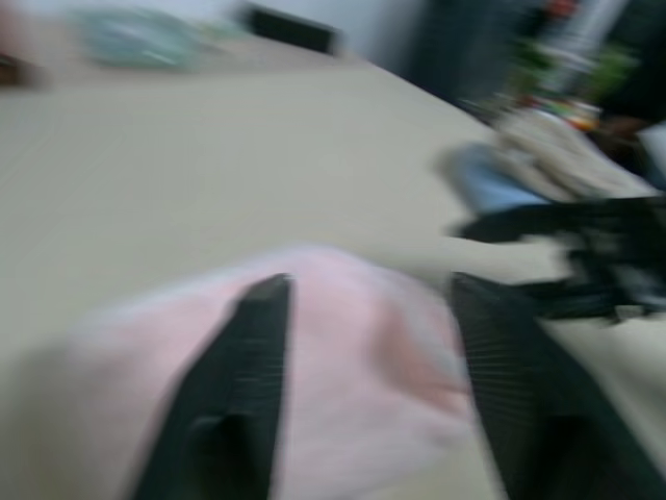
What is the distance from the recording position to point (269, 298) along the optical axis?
0.084m

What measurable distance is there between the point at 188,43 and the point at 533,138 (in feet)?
1.377

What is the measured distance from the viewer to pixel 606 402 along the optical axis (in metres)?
0.064

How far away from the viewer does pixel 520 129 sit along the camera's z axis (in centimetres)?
43.4

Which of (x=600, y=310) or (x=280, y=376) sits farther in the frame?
(x=600, y=310)

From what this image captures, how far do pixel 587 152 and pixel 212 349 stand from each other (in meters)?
0.506

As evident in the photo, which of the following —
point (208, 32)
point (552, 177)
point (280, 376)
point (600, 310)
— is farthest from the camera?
point (208, 32)

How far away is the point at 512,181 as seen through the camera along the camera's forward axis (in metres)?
0.425

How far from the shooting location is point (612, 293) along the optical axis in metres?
0.205

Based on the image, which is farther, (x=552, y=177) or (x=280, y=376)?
(x=552, y=177)

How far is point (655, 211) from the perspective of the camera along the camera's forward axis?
0.695 ft

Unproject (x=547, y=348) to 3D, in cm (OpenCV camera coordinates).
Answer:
(3.7, 1.7, 7.1)

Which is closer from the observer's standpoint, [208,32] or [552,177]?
[552,177]

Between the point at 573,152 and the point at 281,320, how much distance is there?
472 mm

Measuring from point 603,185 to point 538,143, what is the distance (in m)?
0.076

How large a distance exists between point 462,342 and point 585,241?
6.46 inches

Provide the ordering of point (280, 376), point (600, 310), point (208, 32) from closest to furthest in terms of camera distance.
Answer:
point (280, 376)
point (600, 310)
point (208, 32)

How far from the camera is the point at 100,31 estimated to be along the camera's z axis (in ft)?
1.566

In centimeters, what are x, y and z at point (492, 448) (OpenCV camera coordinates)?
(3.1, 3.8, 7.9)

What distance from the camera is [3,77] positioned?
0.339m

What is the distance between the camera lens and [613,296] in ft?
0.671

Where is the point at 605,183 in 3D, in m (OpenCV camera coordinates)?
(0.277, -0.069, 0.414)

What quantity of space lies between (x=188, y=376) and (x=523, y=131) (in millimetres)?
452
